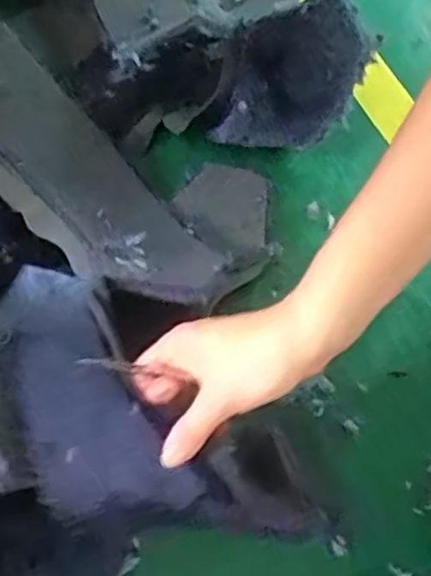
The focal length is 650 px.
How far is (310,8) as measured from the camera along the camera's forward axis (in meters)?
0.456

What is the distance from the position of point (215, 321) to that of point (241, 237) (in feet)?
0.504

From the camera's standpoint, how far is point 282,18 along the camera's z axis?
1.530 feet

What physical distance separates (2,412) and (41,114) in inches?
9.85

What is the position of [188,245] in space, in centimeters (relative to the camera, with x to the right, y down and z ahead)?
(-2.0, -3.3, 49.3)

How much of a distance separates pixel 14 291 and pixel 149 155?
167 mm

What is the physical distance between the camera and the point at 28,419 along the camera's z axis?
42.1 cm

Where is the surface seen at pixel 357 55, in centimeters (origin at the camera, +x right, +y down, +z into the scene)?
(10.7, -17.4, 47.8)

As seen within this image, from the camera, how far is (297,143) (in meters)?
0.522

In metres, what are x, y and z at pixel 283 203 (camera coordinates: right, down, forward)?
(0.057, -0.070, 0.530)

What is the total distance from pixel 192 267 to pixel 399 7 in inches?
14.55

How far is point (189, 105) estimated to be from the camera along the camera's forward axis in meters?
0.555

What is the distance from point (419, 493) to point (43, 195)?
35.8cm

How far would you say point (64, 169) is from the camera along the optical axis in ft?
1.706

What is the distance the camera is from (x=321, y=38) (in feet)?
1.532

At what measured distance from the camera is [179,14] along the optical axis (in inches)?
20.82

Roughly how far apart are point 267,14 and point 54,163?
202 millimetres

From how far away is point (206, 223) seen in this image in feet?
1.698
